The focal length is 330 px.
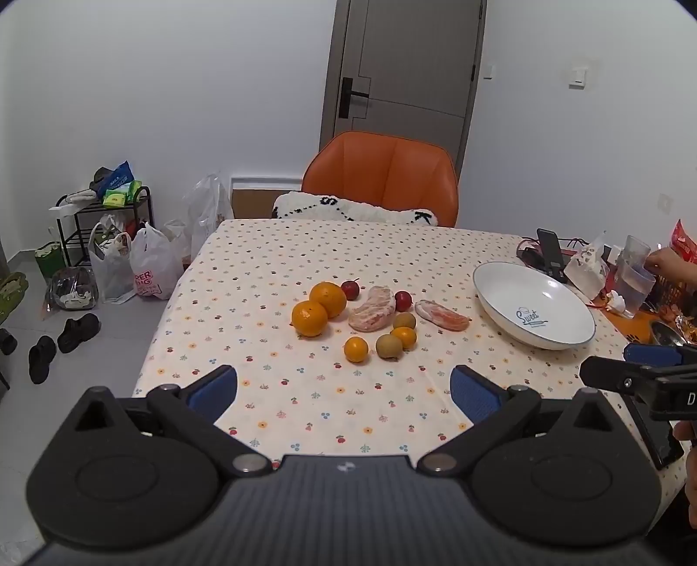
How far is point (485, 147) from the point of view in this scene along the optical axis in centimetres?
157.5

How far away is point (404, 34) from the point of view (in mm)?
1367

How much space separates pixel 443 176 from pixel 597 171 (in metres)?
0.658

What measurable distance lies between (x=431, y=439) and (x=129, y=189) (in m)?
1.897

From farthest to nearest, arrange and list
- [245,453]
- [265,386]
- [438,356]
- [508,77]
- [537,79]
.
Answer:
[508,77] > [537,79] > [438,356] > [265,386] > [245,453]

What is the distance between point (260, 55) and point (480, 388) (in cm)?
185.2

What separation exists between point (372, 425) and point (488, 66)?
199.0cm

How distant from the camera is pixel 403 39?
4.533 feet

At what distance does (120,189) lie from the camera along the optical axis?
1437mm

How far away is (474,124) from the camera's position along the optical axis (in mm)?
1655

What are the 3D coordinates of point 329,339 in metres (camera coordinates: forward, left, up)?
(0.353, 0.018, -0.053)

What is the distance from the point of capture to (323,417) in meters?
0.266

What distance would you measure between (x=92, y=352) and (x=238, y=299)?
4.243 feet

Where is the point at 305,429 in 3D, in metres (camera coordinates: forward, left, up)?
(0.253, 0.034, -0.115)

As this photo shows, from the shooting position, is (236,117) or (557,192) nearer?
(557,192)

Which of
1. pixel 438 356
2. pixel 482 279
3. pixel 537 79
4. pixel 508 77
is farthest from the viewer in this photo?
pixel 508 77

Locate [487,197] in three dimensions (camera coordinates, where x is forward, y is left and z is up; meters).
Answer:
(1.609, -0.774, 0.514)

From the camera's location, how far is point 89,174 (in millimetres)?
1450

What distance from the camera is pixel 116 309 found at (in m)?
1.388

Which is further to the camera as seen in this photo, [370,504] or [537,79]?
[537,79]

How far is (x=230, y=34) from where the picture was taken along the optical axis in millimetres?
1238

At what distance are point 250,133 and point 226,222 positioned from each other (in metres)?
1.255

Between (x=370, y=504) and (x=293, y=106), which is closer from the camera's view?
(x=370, y=504)
